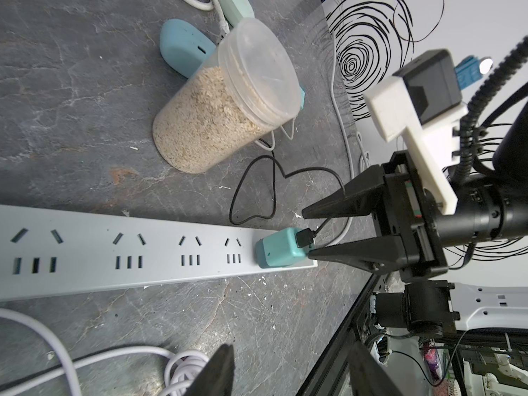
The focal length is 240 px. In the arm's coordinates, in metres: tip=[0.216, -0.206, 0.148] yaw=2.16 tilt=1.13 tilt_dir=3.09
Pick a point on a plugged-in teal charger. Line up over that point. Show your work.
Plugged-in teal charger: pixel (278, 252)
Where the gripper would land: (141, 328)
Gap right in the picture ≈ 0.085 m
Gap up in the picture ≈ 0.059 m
Picture right, in the arm's axes = (cos(yaw), sin(yaw)) = (cos(2.16), sin(2.16)) = (-0.556, 0.831)
Picture up, in the arm's axes = (-sin(yaw), cos(yaw)) = (-0.831, -0.556)
Move = gap right × picture right + gap up × picture up = 0.085 × (-0.556, 0.831) + 0.059 × (-0.831, -0.556) = (-0.096, 0.038) m
Goal = tip + move = (0.216, -0.206) + (-0.096, 0.038) = (0.120, -0.168) m
Distance to move = √((-0.096)² + 0.038²) = 0.103 m
Already lined up (within 0.02 m)? 0.103 ≥ 0.02, so no
